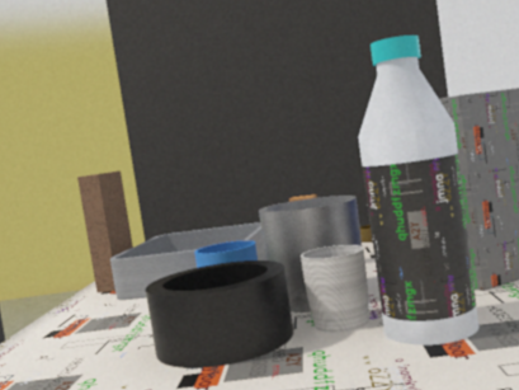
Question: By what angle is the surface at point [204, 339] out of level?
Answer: 90°

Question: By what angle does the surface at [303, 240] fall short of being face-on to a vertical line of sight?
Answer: 89°

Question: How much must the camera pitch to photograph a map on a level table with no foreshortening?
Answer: 86°

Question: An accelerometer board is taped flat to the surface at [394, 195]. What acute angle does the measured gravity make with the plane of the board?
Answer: 0°

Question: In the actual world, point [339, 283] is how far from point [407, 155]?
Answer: 0.11m

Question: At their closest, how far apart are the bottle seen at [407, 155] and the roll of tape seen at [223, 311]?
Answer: 0.06m

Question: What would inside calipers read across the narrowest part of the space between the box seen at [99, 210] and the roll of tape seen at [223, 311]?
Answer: 0.23m

